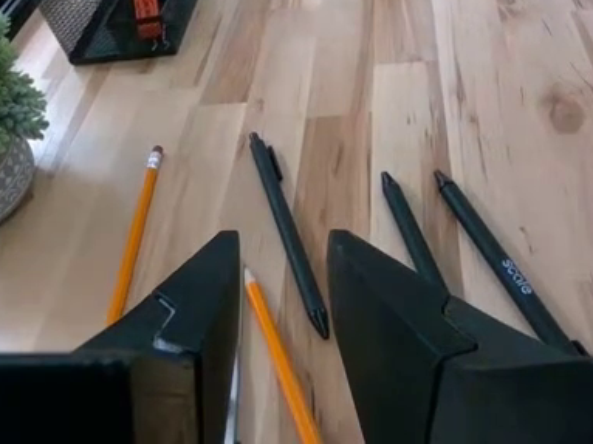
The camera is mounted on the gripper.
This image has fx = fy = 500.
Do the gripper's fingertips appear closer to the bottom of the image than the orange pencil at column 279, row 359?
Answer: No.
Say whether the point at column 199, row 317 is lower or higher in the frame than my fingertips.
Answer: Lower.
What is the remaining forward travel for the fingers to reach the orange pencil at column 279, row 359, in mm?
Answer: About 93 mm.
